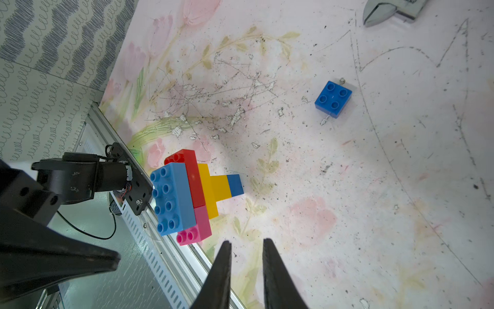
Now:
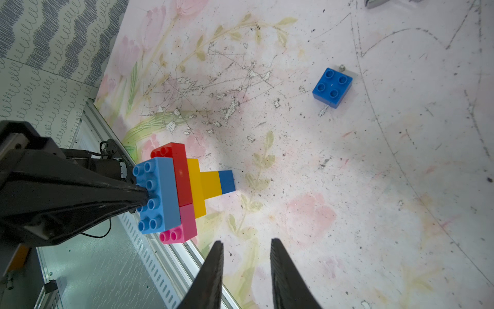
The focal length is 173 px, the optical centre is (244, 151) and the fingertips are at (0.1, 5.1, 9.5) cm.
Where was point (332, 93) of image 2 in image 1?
[333, 105]
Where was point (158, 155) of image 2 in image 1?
[171, 161]
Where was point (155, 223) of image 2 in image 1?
[173, 223]
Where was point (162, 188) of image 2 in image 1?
[177, 191]
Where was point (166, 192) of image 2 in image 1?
[182, 194]
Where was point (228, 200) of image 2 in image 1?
[233, 203]
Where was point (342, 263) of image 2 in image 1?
[342, 263]
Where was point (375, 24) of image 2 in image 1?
[372, 42]
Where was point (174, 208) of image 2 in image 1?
[189, 210]
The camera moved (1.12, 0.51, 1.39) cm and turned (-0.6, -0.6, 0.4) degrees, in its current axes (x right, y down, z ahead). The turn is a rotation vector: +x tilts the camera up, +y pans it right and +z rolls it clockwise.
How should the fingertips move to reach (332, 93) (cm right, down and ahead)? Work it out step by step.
Match in image 1: (333, 105)
Lens distortion: small
With the camera's turn undone = (333, 105) rotated by (0.6, 0.6, -0.4) degrees = (335, 102)
Shift in y = 102 - 93 = 9 px, too small to triangulate
Estimated depth ≈ 20.2 cm
Right of the camera ≈ 10.2 cm
Down from the camera ≈ -6.3 cm
From the fingertips = (right, down, depth) - fingertips = (10.2, -6.3, 20.2) - (0.1, 5.1, 9.5) = (10.1, -11.4, 10.7) cm
If I closed now, would that point be between the fingertips? no
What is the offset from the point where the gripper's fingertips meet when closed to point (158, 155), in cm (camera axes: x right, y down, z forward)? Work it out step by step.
Match in image 1: (171, 161)
Lens distortion: small
With the camera's turn undone = (171, 161) rotated by (0.6, 0.6, -0.4) degrees = (173, 160)
Shift in x = 173 - 158 = 15 px
Pixels from centre = 173 - 244 = -71 px
Depth = (focal length × move right - pixels from centre × move ahead) / shift = (173 × 1.12 - (-71) × 1.39) / 15 = (193.76 - (-98.69)) / 15 = 292.45 / 15 = 19.5 cm
Right of the camera = (x - centre x) × depth / focal length = (158 - 244) × 19.5 / 173 = -9.7 cm
Down from the camera = (y - centre y) × depth / focal length = (155 - 151) × 19.5 / 173 = 0.5 cm
From the fingertips = (right, down, depth) - fingertips = (-9.7, 0.5, 19.5) - (0.1, 5.1, 9.5) = (-9.8, -4.6, 10.0) cm
If I closed now, would that point be between the fingertips? no
